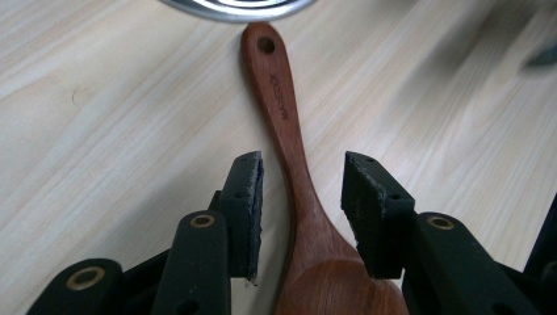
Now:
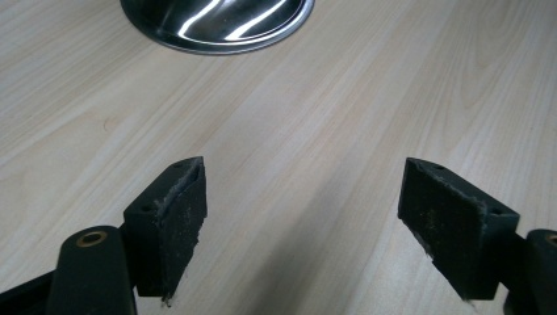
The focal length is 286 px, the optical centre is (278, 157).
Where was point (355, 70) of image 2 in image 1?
[371, 65]
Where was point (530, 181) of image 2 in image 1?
[510, 214]
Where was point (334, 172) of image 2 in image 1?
[330, 185]
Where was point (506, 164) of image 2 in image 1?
[494, 195]
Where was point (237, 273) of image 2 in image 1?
hidden
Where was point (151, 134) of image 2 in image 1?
[132, 116]
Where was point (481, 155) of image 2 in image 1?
[475, 182]
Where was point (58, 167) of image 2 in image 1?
[14, 145]
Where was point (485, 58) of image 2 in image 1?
[505, 72]
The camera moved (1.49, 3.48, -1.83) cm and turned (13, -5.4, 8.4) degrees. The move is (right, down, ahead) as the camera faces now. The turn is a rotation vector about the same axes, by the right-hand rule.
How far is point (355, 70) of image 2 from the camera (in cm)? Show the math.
Same point in image 1: (371, 65)
Lens distortion: small
Corrected for the turn = (371, 65) rotated by (-13, 5.4, -8.4) degrees = (386, 117)
Parallax in y = 117 - 70 = 47 px
Pixels from centre = 117 - 157 = -40 px
Depth = (focal length * move down - pixels from centre * move ahead) / parallax = (286 * 3.48 - (-40) * (-1.83)) / 47 = (995.28 - 73.2) / 47 = 922.08 / 47 = 19.6 cm
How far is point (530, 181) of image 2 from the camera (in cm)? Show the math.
Same point in image 1: (510, 214)
Lens distortion: small
Corrected for the turn = (510, 214) rotated by (-13, 5.4, -8.4) degrees = (588, 251)
Parallax in y = 251 - 181 = 70 px
Pixels from centre = 251 - 157 = 94 px
Depth = (focal length * move down - pixels from centre * move ahead) / parallax = (286 * 3.48 - 94 * (-1.83)) / 70 = (995.28 - (-172.02)) / 70 = 1167.3 / 70 = 16.7 cm
